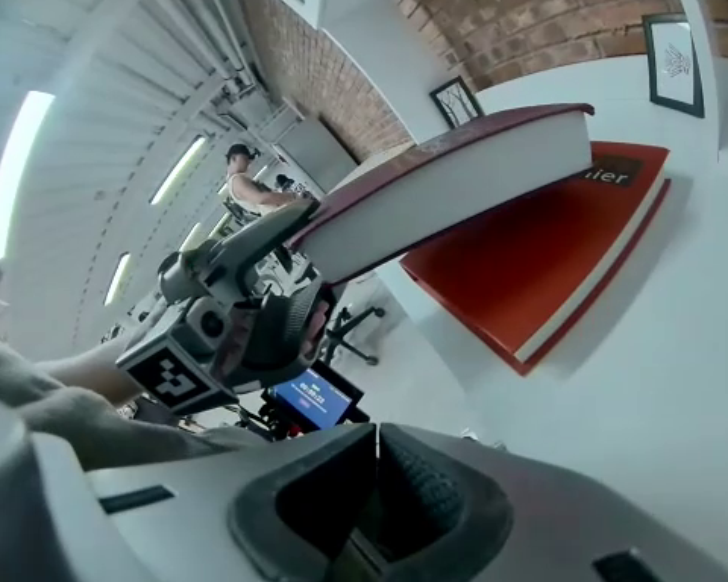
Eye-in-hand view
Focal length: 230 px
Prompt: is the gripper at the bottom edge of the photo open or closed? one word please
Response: closed

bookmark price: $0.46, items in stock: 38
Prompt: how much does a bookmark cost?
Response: $0.46

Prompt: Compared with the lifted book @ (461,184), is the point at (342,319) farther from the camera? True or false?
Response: True.

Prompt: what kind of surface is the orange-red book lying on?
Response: a white tabletop

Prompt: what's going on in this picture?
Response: a gripper is holding a thick dark red book above an orange-red book on a white table, with a person in a cap in the background.

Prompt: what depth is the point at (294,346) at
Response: 166 mm.

